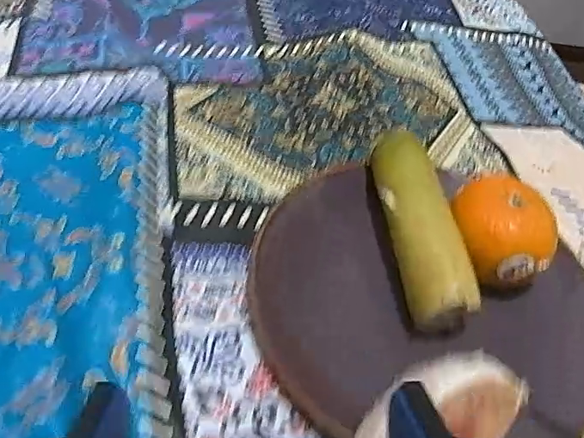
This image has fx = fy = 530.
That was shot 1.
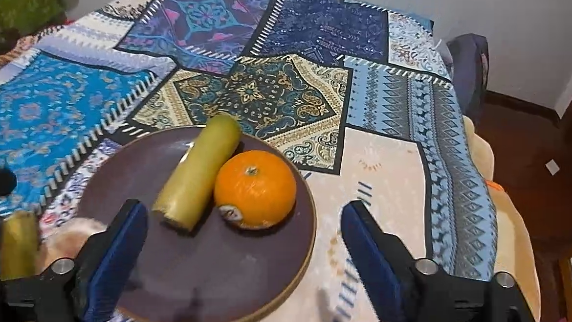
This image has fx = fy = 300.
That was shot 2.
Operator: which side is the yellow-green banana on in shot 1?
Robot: right
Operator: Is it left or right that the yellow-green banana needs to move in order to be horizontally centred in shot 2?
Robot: right
